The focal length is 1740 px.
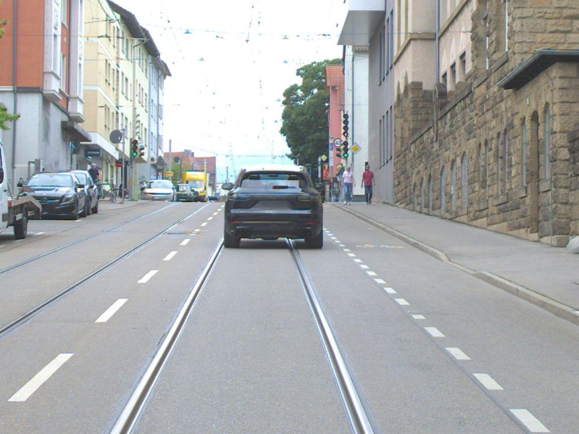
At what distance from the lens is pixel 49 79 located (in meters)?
73.1

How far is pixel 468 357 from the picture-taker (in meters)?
14.8

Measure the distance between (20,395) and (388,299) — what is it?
977cm

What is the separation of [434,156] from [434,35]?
581 cm

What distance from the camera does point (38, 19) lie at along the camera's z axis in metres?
73.1

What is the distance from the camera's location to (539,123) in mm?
37344

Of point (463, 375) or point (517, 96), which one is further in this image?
point (517, 96)

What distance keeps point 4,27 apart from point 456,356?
1835 inches

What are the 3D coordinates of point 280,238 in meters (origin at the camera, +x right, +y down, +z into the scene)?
(-0.18, 0.42, 34.23)

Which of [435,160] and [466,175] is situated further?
[435,160]

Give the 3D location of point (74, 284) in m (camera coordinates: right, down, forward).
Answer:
(-2.82, 0.89, 22.78)

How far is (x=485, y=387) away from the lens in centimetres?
1269

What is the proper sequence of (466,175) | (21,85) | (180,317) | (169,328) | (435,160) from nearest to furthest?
(169,328) → (180,317) → (466,175) → (435,160) → (21,85)

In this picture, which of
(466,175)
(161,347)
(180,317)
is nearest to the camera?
(161,347)

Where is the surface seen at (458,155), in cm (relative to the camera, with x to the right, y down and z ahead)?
(518, -188, 5313)

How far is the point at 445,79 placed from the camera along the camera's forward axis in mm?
64583

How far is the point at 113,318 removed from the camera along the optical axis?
18.1 metres

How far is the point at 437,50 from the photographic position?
64.6 metres

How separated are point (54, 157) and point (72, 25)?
705 cm

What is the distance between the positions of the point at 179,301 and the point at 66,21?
55.3m

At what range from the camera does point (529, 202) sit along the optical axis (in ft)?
125

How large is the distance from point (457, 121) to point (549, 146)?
703 inches

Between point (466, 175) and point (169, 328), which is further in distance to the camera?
point (466, 175)
